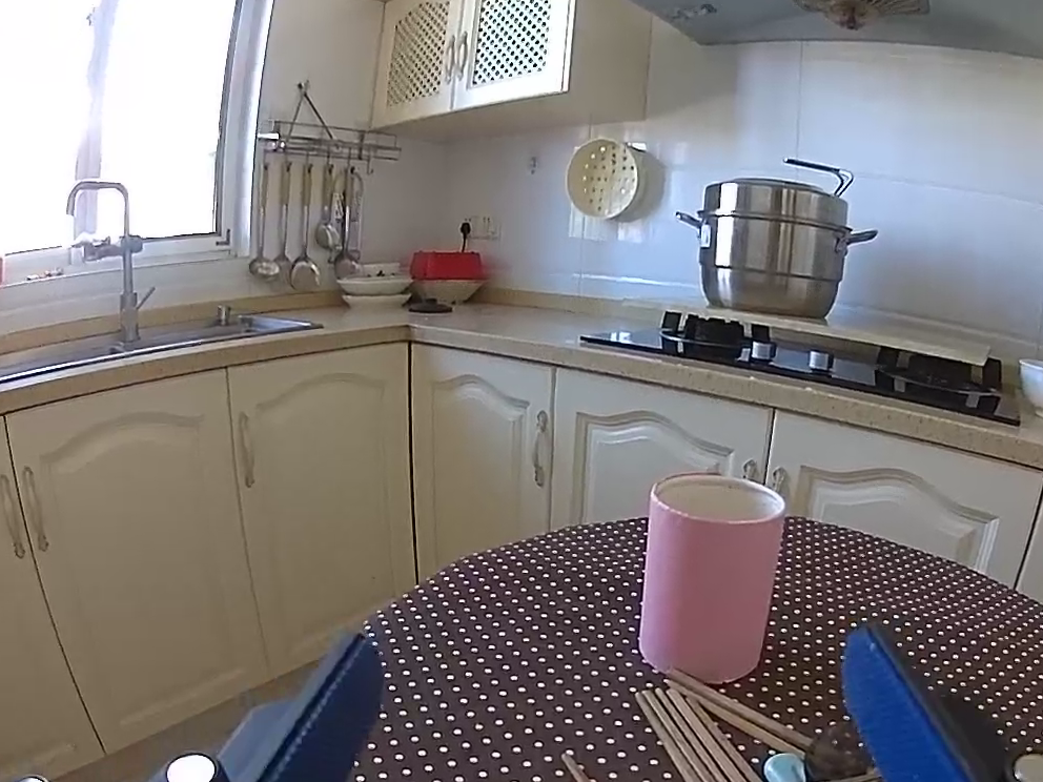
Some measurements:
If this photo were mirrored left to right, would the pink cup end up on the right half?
no
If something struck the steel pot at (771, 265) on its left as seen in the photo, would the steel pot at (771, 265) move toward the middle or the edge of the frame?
the edge
